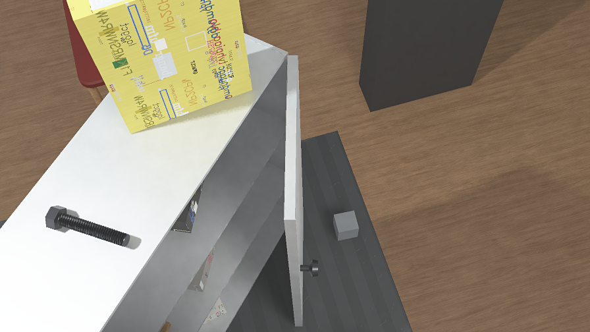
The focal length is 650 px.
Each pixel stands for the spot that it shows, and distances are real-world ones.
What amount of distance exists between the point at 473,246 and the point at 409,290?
0.282 meters

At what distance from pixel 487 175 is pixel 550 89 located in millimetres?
481

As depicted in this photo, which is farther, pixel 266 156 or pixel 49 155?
pixel 49 155

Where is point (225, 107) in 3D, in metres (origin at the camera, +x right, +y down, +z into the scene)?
(-0.089, -0.075, 0.832)

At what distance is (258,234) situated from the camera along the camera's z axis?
1329mm

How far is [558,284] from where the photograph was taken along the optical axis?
222.3 cm

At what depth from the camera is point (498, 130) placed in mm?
2498

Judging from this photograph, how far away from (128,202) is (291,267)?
264 mm

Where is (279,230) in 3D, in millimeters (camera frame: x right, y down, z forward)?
(-32, 133, 1332)

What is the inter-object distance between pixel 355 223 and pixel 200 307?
0.368 metres

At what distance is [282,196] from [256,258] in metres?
0.134

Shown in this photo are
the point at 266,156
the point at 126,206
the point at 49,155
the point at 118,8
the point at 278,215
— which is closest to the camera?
the point at 118,8

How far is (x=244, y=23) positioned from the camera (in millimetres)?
2763

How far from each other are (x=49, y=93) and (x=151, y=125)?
1995 millimetres

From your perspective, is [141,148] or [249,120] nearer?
[141,148]

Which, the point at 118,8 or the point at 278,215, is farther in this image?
the point at 278,215

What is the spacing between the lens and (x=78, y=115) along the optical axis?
2.575m

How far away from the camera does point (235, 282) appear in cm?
128.5

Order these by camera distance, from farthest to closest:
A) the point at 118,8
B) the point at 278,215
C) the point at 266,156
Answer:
the point at 278,215
the point at 266,156
the point at 118,8

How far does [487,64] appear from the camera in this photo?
2.637 metres

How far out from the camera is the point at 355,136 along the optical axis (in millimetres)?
2503

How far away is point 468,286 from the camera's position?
2.226 m

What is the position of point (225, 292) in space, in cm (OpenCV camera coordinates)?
(-13.6, 24.8, 127.7)
